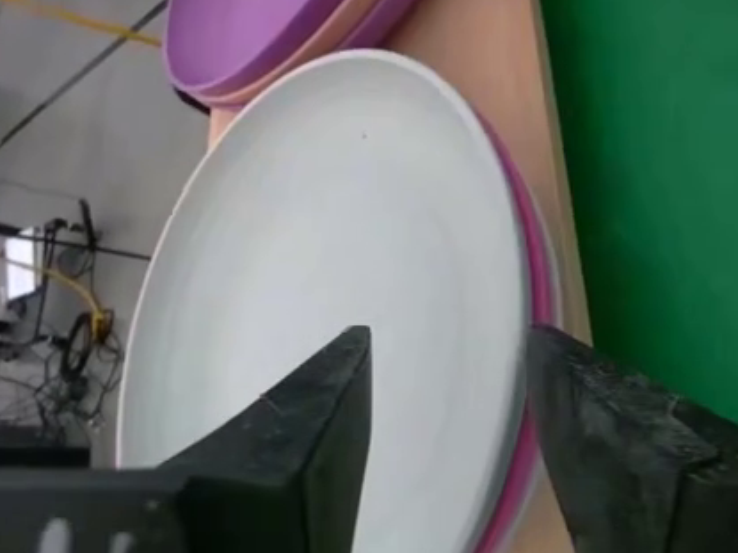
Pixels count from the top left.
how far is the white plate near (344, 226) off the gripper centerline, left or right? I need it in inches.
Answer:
1.2 inches left
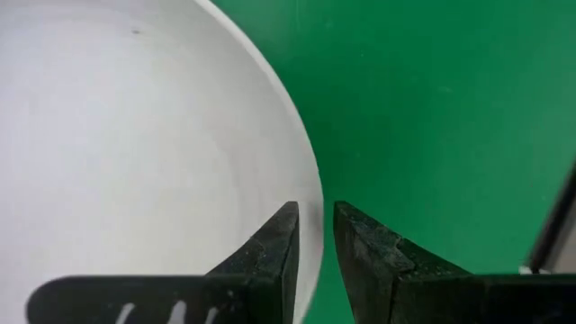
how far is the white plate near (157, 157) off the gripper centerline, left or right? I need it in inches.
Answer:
2.9 inches left
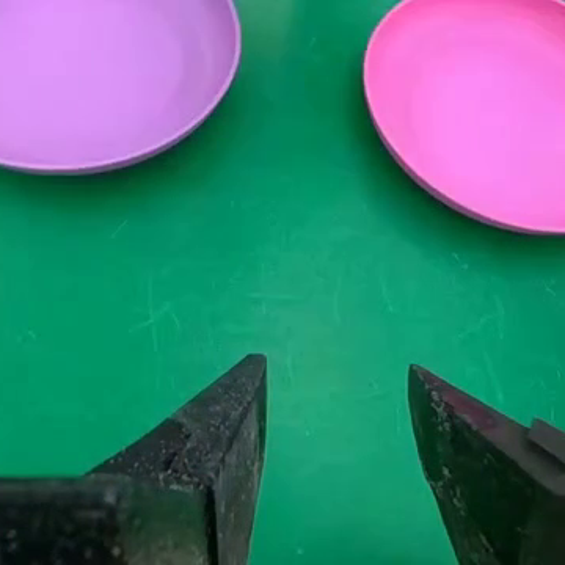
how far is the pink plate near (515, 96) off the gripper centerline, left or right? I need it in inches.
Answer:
5.7 inches right
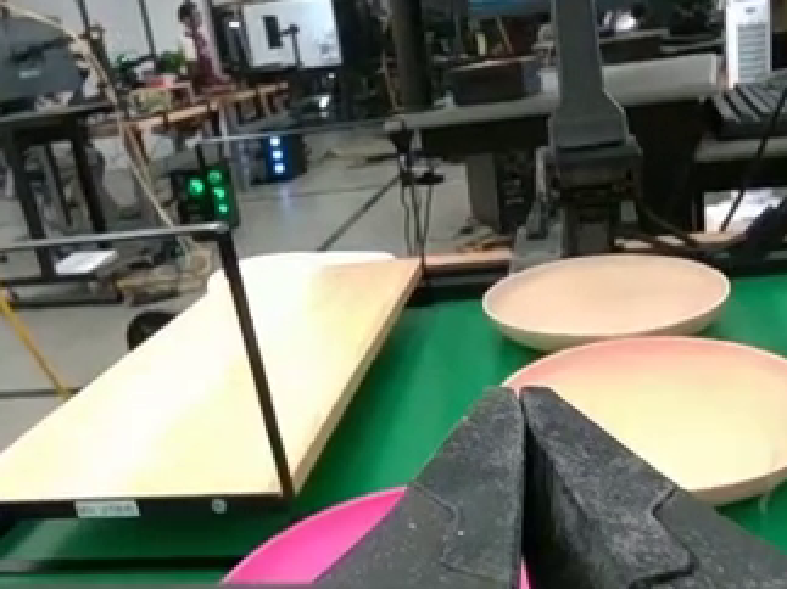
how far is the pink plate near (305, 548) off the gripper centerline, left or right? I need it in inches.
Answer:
3.2 inches left
